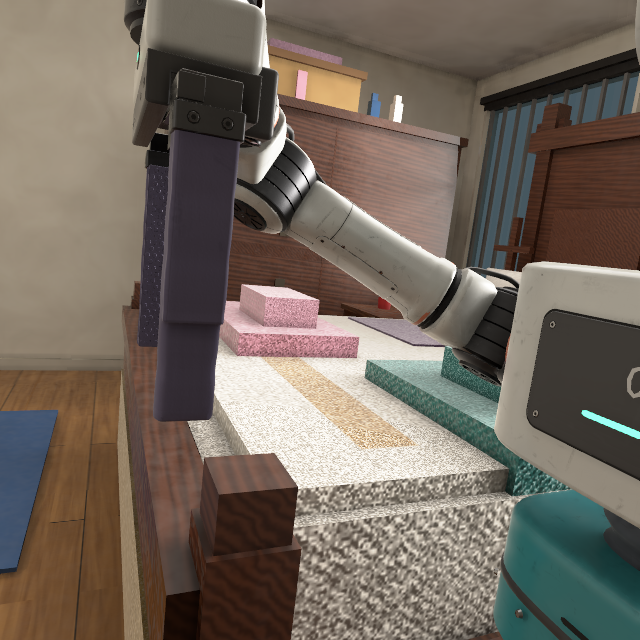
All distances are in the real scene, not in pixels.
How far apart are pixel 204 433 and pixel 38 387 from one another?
296.2 centimetres

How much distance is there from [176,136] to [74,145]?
13.679 ft

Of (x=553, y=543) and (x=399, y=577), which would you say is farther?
(x=399, y=577)

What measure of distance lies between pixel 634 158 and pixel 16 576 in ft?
11.548

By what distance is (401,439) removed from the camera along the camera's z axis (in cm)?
109.3

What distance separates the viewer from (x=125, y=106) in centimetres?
382.3

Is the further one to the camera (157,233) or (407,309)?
(407,309)

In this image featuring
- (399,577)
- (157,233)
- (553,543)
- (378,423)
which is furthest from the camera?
(378,423)

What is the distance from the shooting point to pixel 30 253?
376.2 cm

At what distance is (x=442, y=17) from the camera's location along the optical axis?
3.738 meters

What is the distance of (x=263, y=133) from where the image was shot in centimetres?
26.4

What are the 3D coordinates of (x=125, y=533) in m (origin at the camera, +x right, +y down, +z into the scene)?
(-0.619, 0.679, 1.583)

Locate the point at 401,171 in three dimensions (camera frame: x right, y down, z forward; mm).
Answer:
(612, -1115, 3735)

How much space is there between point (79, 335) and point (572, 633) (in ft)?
13.803

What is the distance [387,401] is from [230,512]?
0.815 m

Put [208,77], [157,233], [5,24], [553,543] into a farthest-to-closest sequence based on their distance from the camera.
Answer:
[5,24]
[553,543]
[157,233]
[208,77]

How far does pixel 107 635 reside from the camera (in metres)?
1.497

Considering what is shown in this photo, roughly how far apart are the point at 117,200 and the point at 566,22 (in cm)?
360.3

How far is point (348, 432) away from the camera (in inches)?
43.21

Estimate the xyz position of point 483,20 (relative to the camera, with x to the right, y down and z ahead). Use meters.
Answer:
(1.220, -2.234, 3.710)

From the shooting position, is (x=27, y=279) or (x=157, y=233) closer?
(x=157, y=233)

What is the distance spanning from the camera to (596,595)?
350mm

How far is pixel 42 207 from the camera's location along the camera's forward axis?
12.257ft
